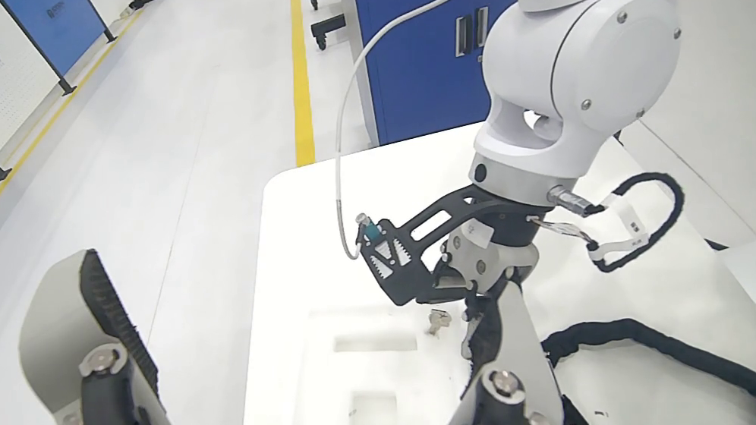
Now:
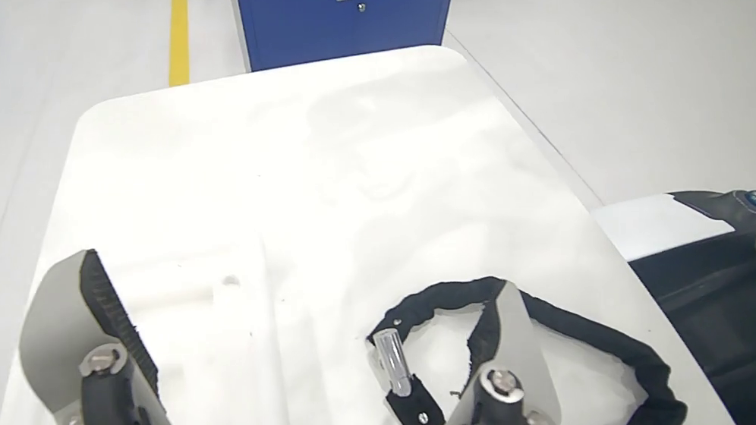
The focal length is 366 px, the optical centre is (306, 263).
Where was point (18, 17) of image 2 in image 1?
[168, 85]
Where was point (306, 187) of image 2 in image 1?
hidden
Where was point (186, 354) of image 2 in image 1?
[382, 369]
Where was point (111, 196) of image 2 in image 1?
[299, 248]
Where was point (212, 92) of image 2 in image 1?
[365, 160]
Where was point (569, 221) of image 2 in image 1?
[702, 269]
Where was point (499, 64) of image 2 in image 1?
hidden
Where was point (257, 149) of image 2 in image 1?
[410, 208]
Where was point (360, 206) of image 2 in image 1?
hidden
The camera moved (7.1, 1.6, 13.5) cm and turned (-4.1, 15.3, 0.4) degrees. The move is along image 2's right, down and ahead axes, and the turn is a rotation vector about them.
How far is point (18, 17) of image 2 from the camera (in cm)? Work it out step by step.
Match in image 1: (168, 85)
Lens distortion: too large to triangulate
Depth ≈ 223.0 cm
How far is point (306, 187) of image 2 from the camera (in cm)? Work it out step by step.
Match in image 1: hidden, so can't triangulate
Depth ≈ 43.1 cm
